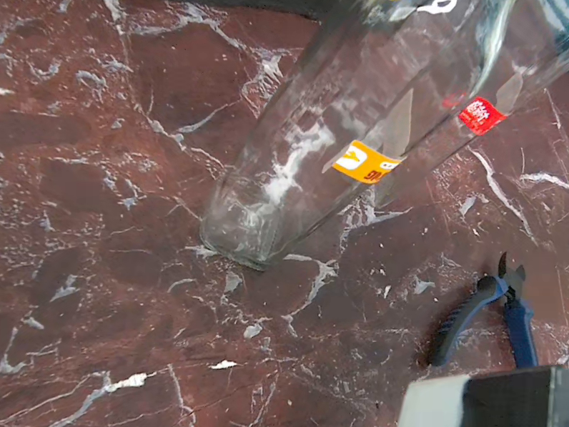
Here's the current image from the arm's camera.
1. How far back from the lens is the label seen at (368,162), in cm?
roughly 21.0 cm
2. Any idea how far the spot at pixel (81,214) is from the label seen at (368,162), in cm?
roughly 16.8 cm
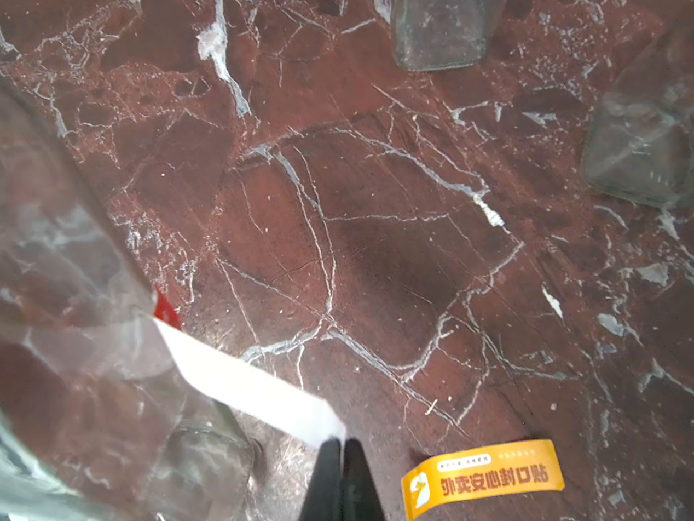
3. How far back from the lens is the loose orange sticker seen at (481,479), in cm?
roughly 18.8 cm
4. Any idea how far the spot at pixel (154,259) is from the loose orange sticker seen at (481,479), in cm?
roughly 21.4 cm
